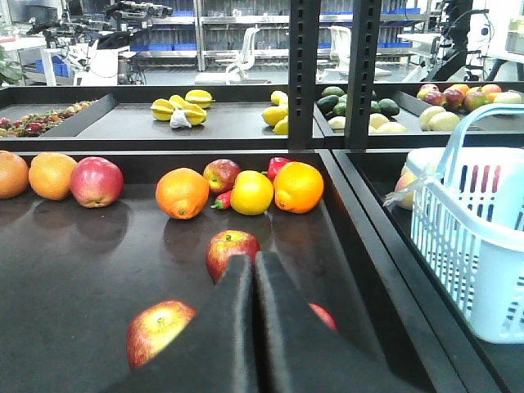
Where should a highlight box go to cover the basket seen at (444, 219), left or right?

Right

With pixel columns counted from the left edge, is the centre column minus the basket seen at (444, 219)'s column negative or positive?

Negative

